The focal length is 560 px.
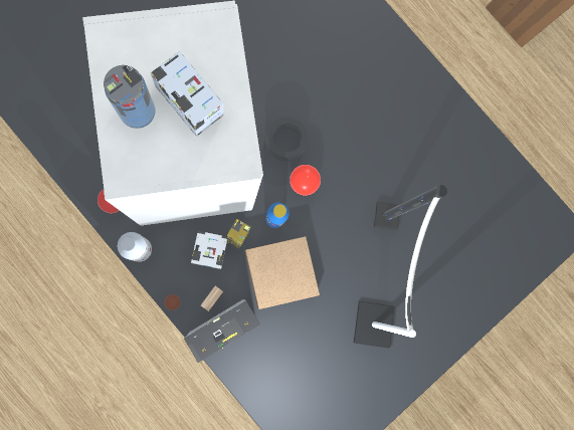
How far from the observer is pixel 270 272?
1.39 m

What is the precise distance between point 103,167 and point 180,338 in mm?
1313

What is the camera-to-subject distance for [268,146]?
1452 millimetres

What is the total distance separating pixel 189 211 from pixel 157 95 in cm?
34.5

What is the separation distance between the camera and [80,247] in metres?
2.20

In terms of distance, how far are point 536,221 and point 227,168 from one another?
3.052 feet

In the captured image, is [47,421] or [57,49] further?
[47,421]

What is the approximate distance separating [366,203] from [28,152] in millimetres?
1462

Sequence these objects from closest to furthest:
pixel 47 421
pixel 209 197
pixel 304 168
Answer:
1. pixel 209 197
2. pixel 304 168
3. pixel 47 421

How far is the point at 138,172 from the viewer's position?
3.366ft

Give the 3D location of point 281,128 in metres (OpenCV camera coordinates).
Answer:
(-0.014, -0.230, 1.501)

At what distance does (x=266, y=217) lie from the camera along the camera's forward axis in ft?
4.63

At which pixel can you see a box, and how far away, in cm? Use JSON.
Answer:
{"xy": [221, 331], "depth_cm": 122.1}

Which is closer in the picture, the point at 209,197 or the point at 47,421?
the point at 209,197

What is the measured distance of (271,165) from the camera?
148.8 cm

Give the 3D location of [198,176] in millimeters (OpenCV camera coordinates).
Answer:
(-163, -71, 1037)

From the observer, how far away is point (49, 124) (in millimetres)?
1442

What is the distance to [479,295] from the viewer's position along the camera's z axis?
150.0 centimetres

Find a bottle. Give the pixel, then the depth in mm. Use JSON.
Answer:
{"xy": [134, 247], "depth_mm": 1276}
